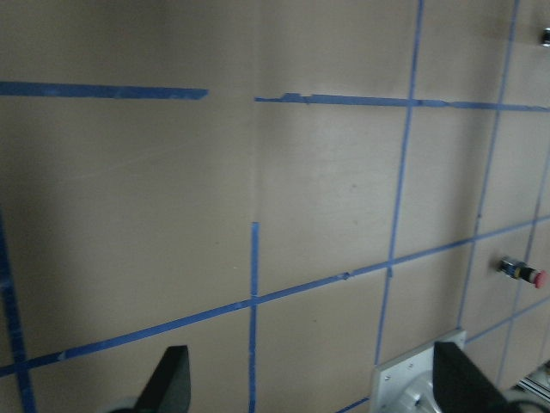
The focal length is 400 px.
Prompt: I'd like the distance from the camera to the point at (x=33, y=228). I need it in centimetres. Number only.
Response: 33.3

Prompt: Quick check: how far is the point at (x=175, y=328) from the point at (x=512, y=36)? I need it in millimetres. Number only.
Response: 681

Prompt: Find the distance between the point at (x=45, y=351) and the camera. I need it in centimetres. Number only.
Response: 36.5

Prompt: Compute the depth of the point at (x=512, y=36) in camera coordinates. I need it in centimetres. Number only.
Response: 65.1

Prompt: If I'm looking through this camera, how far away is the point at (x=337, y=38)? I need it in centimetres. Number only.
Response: 45.5

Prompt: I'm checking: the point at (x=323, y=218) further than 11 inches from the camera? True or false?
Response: True.

